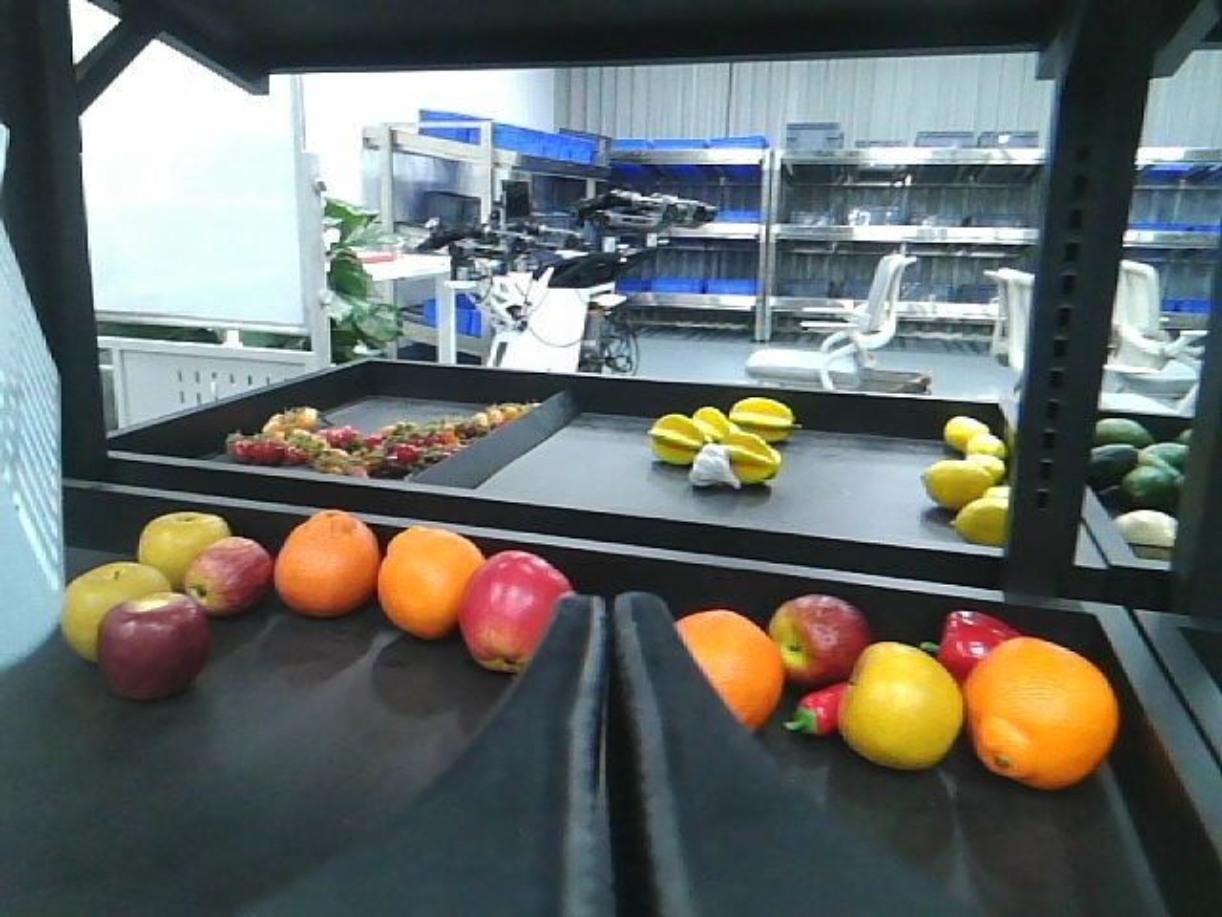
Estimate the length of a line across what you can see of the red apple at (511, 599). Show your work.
Actual span ≈ 9.3 cm
Edge pixels: (474, 657), (540, 556)
Span in the image = √((540 - 474)² + (657 - 556)²) = 121 px
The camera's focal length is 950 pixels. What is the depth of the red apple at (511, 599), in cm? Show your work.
Distance from the camera = focal length × actual span / span in the image = 950 × 9.3 / 121 = 73.0 cm
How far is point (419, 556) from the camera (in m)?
0.802
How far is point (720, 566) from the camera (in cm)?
81.7
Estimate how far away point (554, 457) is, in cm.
139.6
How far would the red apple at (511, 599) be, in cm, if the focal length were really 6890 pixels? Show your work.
Distance from the camera = focal length × actual span / span in the image = 6890 × 9.3 / 121 = 529.6 cm
